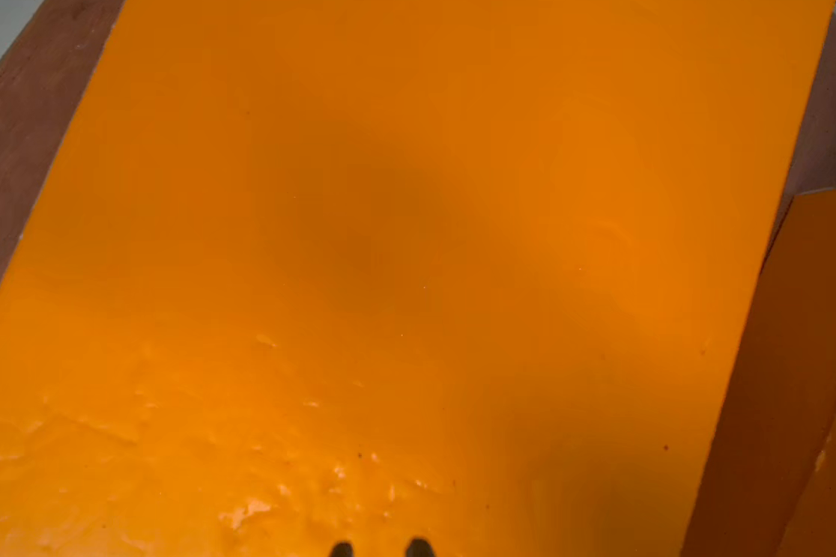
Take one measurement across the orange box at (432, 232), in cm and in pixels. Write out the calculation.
Physical span ≈ 25.0 cm
Opposite edges: (69, 130), (743, 320)
Span in pixels = √((743 − 69)² + (320 − 130)²) = 700 px
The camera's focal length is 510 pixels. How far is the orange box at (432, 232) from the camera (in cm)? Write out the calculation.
Depth = focal length × physical span ÷ span in pixels = 510 × 25.0 ÷ 700 = 18.2 cm
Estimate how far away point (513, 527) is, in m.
0.180
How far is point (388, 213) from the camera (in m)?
0.170
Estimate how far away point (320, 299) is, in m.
0.164
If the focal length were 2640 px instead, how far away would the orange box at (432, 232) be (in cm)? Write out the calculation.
Depth = focal length × physical span ÷ span in pixels = 2640 × 25.0 ÷ 700 = 94.3 cm
